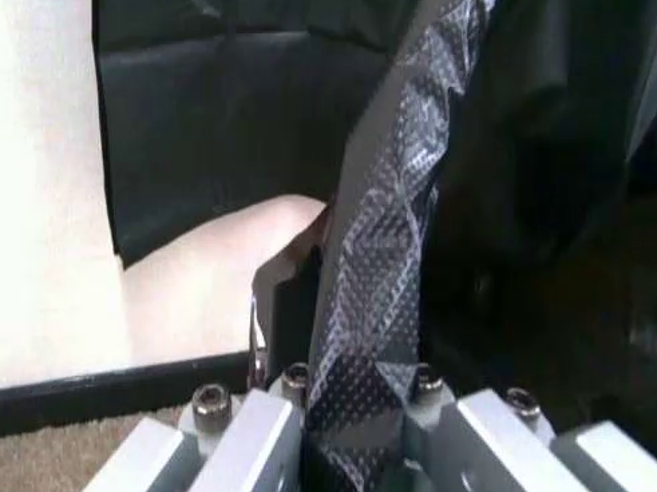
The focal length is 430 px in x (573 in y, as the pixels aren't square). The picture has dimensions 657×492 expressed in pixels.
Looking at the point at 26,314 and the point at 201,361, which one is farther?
the point at 201,361

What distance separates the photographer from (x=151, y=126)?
0.906 feet

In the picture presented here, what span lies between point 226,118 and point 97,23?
4.08 inches

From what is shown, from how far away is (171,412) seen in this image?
1.558 ft

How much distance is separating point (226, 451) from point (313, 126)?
0.320 m

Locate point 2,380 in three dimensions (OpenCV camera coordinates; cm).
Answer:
(-30.6, 9.4, 37.8)

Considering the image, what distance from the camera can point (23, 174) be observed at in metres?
0.305

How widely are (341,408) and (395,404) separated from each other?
11mm

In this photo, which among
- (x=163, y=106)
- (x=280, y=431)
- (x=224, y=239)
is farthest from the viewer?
(x=224, y=239)

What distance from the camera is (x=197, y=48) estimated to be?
281mm

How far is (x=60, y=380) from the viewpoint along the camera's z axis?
40.5 cm

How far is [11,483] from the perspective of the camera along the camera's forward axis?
0.381 metres

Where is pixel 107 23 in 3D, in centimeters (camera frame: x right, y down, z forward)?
(-12.2, -9.2, 23.3)

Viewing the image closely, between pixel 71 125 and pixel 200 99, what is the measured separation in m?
0.100

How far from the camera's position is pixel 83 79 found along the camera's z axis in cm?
29.6

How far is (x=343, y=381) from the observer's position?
0.287ft

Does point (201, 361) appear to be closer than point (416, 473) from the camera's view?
No
